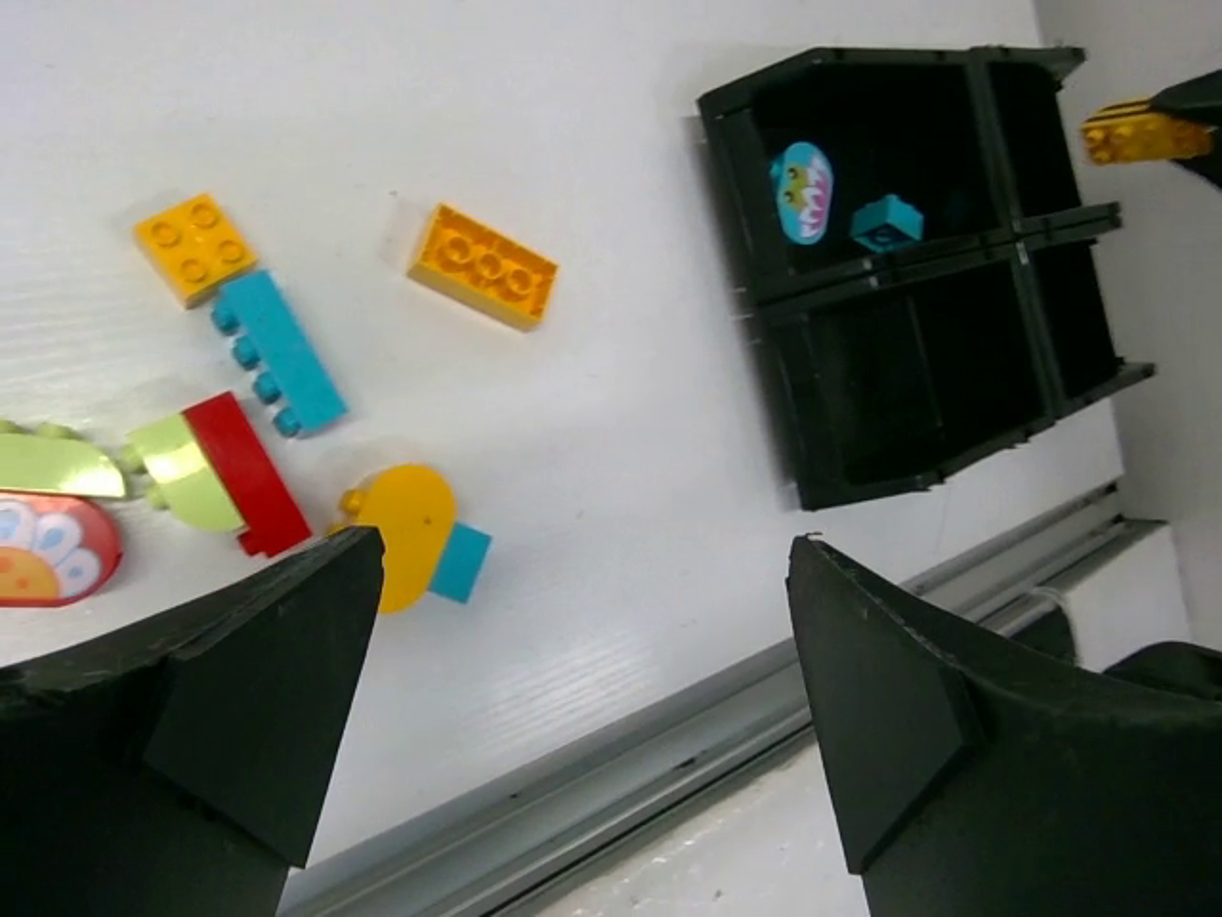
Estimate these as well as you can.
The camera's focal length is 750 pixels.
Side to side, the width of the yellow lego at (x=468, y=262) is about 3.5 centimeters.
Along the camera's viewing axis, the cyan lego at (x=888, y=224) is 47.5 centimeters out.
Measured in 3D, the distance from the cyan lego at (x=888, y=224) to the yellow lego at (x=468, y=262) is 28.0 centimeters.
